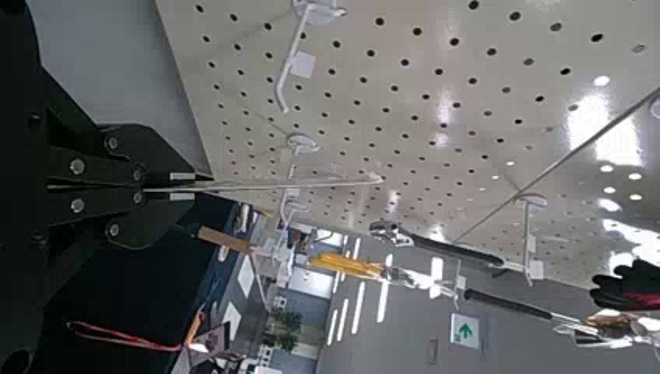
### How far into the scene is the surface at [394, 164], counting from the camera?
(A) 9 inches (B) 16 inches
(B) 16 inches

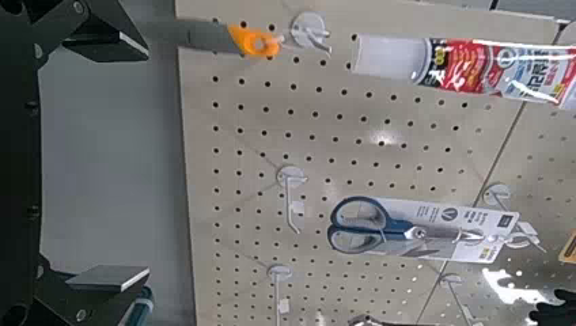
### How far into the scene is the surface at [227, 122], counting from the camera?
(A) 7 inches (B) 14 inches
(B) 14 inches

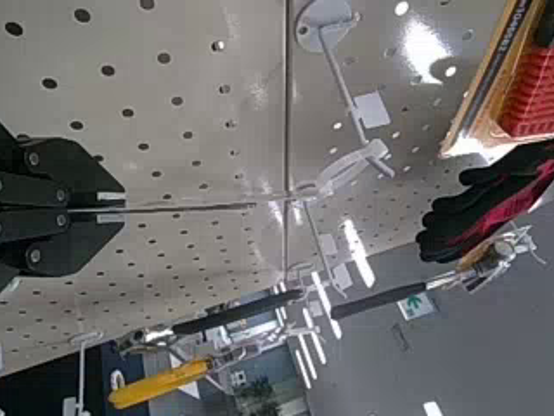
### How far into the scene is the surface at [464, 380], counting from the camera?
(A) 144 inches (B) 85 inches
(B) 85 inches

